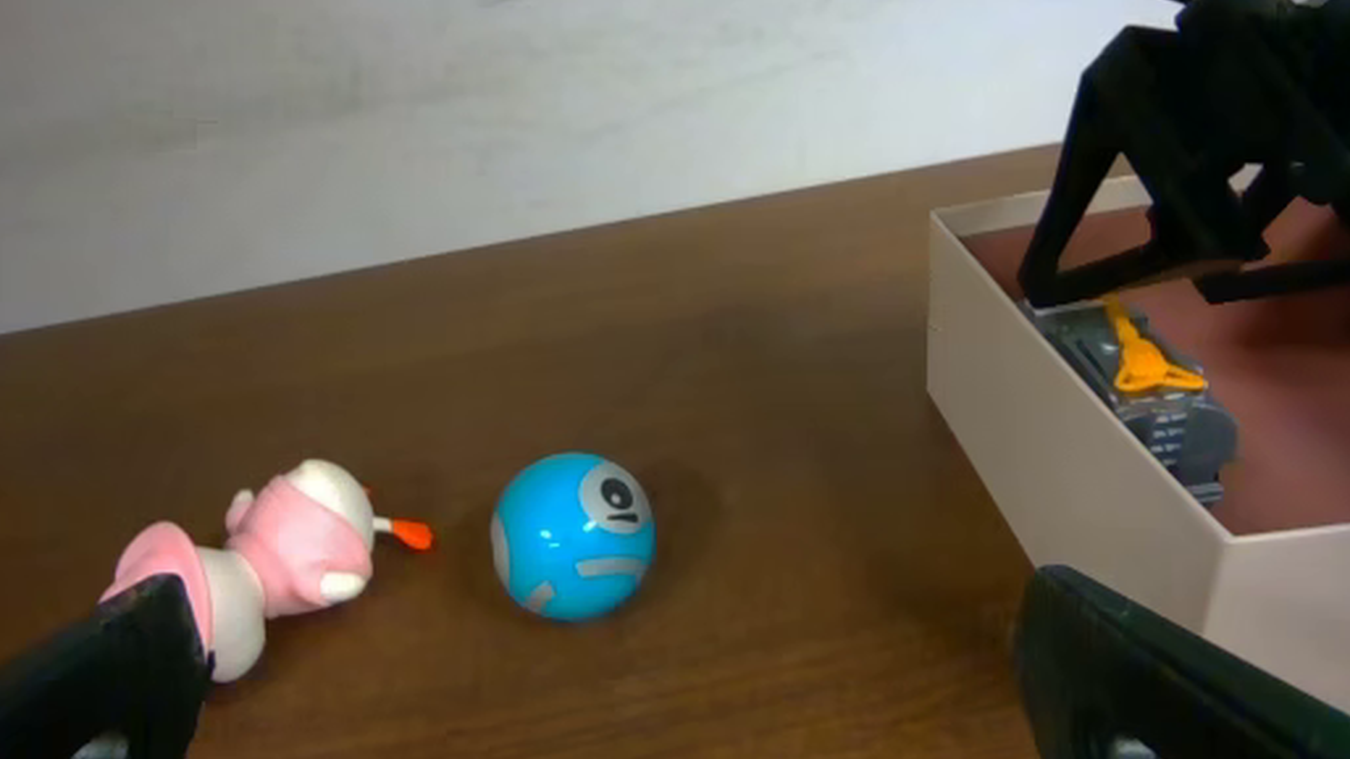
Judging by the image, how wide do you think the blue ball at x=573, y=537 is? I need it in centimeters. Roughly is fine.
around 6 cm
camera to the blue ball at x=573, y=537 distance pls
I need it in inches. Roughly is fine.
around 11 in
